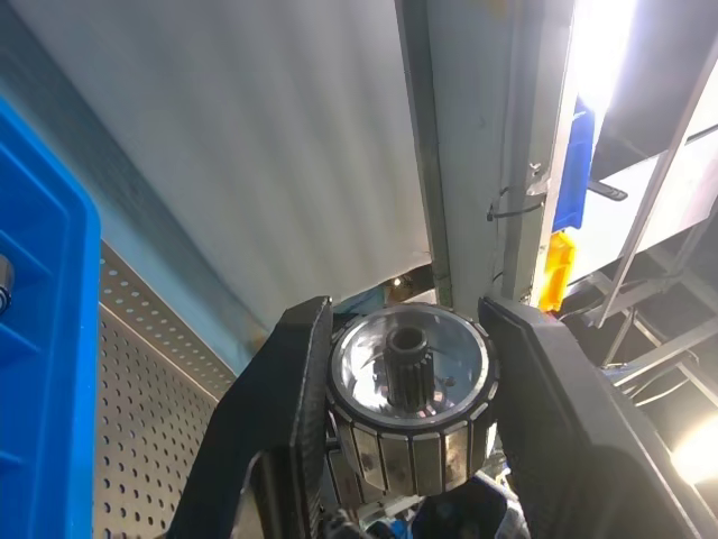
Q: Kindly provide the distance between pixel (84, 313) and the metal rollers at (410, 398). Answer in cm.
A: 21 centimeters
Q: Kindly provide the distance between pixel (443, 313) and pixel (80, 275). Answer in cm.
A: 23 centimeters
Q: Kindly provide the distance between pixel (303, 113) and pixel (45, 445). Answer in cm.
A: 59 centimeters
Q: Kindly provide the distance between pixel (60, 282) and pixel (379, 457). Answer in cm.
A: 23 centimeters
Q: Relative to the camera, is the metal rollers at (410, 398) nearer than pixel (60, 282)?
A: yes
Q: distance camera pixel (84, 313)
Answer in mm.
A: 224 millimeters
